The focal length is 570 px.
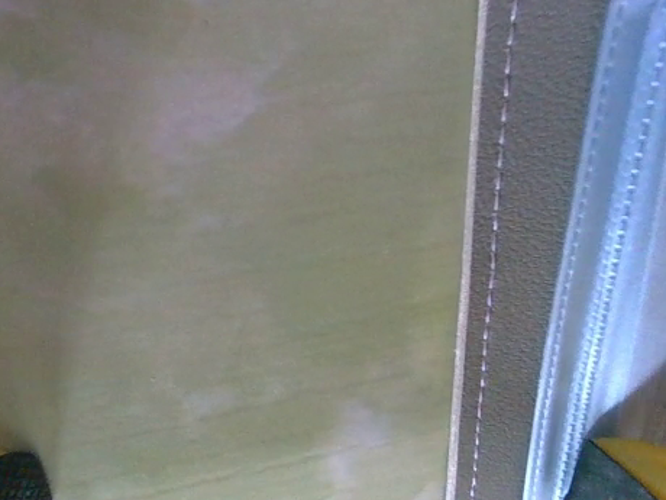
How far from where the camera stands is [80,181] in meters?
0.07

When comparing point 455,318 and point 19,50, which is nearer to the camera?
point 19,50

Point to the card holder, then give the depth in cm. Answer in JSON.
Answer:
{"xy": [495, 267], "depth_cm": 8.3}

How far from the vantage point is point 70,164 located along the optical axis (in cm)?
6.6

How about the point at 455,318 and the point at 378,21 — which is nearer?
the point at 378,21

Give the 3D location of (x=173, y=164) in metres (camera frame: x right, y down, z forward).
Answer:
(-0.020, -0.010, 0.069)

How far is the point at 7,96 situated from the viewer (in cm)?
6.2

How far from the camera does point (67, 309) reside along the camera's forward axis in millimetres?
74

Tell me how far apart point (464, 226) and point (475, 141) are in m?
0.01

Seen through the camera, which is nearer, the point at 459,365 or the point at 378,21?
the point at 378,21

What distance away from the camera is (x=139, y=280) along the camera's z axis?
0.07 m

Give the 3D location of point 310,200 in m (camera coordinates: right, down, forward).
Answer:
(-0.003, -0.006, 0.074)

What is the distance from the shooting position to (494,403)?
0.10 meters

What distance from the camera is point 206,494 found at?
9.3 centimetres

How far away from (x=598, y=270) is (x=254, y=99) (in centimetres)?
5.5

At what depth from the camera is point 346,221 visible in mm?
76

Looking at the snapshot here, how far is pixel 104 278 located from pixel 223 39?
3.4 cm

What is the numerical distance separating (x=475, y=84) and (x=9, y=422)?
8.0cm
